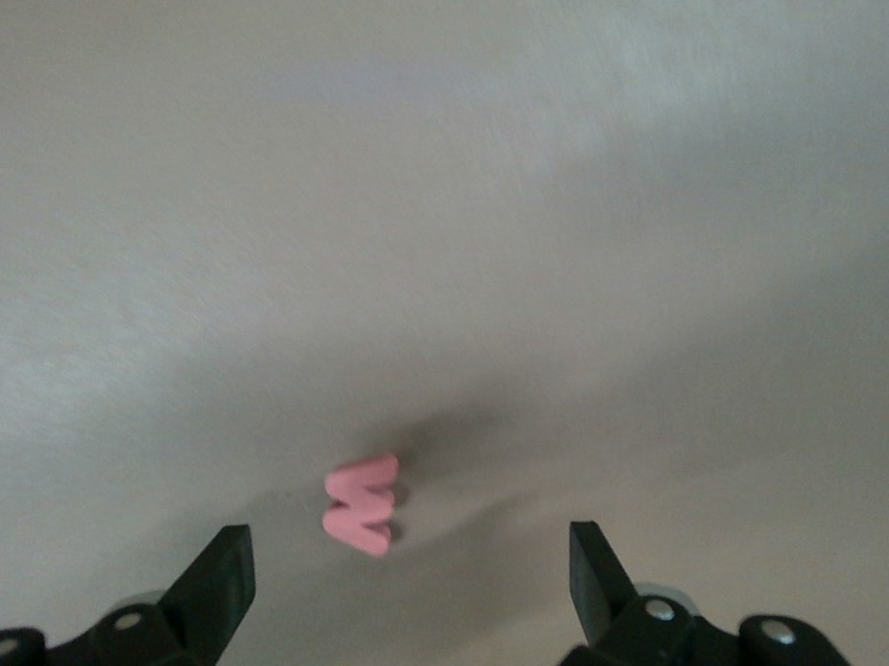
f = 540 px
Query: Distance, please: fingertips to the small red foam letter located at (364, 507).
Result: 1.2 inches
